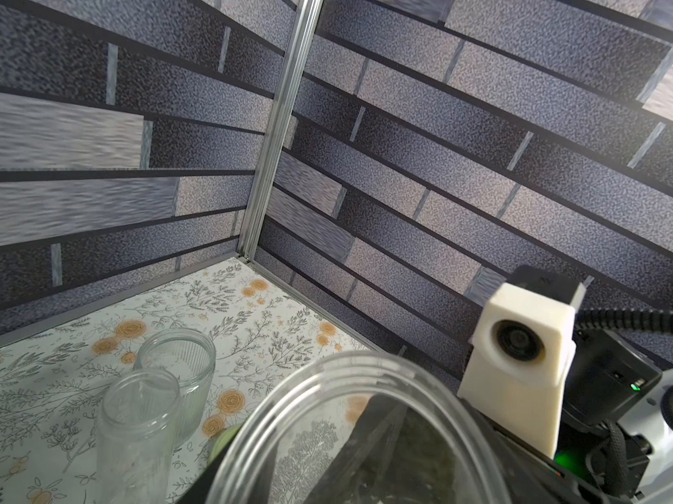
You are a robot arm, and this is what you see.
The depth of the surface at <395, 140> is 60 cm.
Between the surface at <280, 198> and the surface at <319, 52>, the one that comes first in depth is the surface at <319, 52>.
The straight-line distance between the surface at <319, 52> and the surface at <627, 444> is 74 cm.
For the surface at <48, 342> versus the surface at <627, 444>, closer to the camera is the surface at <627, 444>.
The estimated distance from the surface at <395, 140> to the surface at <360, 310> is 40 cm.
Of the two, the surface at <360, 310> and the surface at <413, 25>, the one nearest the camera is the surface at <413, 25>.
